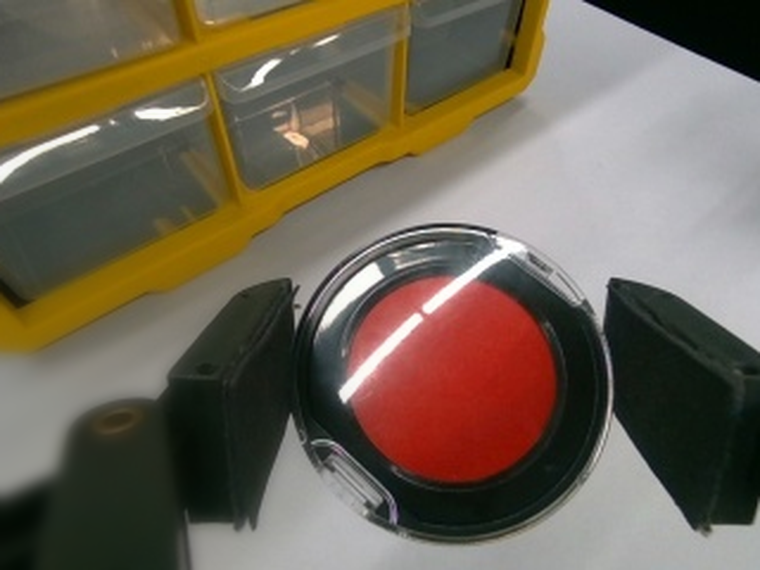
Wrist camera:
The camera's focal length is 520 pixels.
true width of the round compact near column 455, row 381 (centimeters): 5.0
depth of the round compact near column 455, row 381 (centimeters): 8.2
